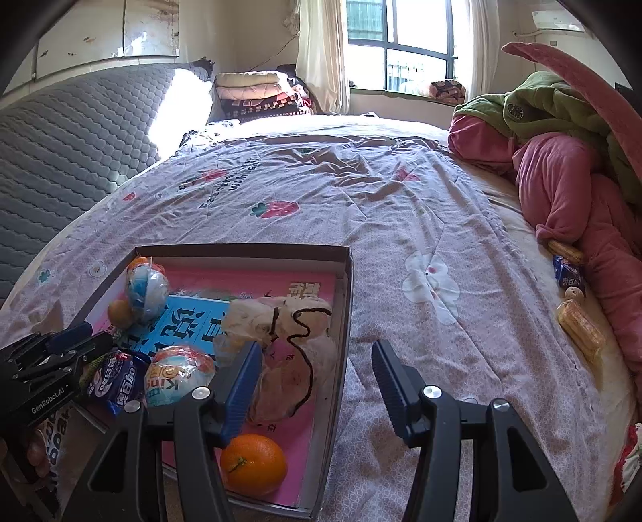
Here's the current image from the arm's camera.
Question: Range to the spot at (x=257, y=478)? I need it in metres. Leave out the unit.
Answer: 0.093

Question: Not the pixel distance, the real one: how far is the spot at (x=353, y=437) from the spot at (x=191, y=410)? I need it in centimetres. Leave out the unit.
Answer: 11.1

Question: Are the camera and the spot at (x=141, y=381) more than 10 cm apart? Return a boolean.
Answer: True

